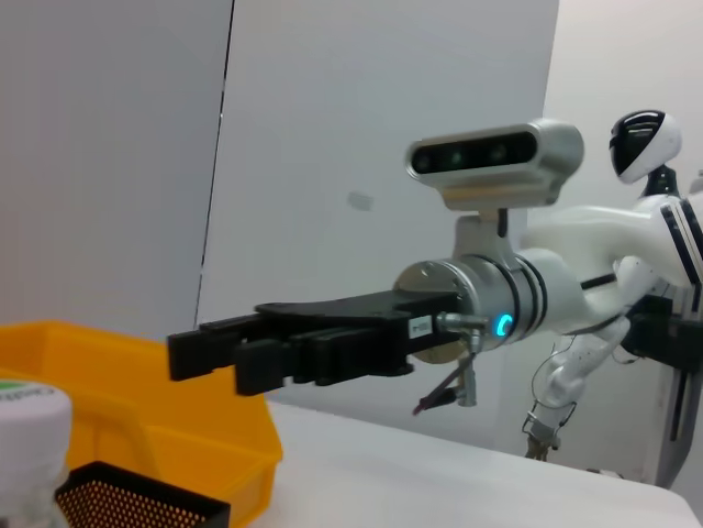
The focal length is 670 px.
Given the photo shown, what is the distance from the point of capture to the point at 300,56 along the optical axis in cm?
84.2

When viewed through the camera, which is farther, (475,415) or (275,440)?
(475,415)

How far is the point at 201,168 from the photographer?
840 millimetres

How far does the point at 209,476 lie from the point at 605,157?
89.12 inches

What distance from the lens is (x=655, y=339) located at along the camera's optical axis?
1.830 metres

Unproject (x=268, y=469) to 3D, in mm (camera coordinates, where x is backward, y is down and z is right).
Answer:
(-464, 139, -52)

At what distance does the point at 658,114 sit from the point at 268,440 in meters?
1.790

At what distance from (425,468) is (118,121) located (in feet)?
1.509

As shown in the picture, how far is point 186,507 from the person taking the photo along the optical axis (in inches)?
11.37

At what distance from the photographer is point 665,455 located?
2027 millimetres

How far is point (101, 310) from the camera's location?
68.6cm

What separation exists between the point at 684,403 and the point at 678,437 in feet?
0.358

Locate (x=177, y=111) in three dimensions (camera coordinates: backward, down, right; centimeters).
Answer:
(-77.1, -17.8, -19.1)

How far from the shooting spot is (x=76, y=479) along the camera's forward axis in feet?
0.943

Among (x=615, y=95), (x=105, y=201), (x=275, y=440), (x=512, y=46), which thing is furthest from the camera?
(x=615, y=95)

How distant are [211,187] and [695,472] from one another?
1.691 meters

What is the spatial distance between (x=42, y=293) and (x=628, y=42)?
7.581ft

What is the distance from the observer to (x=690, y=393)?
1881mm

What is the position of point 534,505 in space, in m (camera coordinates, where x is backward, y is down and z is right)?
(-0.610, 0.215, 0.172)

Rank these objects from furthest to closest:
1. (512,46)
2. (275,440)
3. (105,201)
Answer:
(512,46)
(105,201)
(275,440)

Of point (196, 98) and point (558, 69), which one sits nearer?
point (196, 98)

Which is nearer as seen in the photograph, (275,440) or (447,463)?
(275,440)

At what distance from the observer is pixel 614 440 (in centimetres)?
249.0
